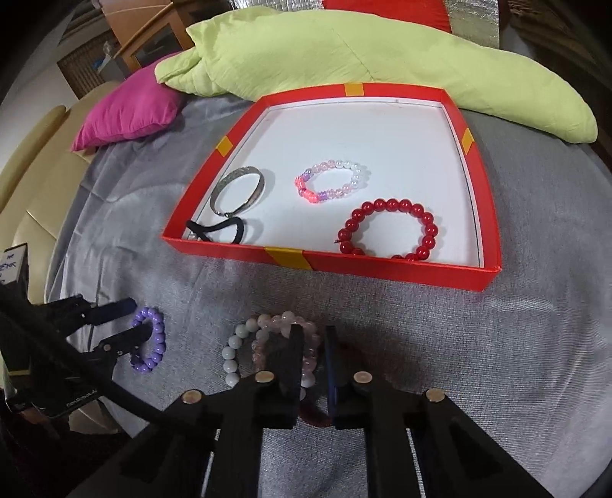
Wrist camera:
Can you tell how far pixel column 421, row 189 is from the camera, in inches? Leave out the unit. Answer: 6.5
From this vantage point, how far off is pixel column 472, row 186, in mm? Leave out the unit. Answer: 150
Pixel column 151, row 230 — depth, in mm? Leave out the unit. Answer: 249
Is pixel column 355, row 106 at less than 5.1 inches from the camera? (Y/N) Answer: N
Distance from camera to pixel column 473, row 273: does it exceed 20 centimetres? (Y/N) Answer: N
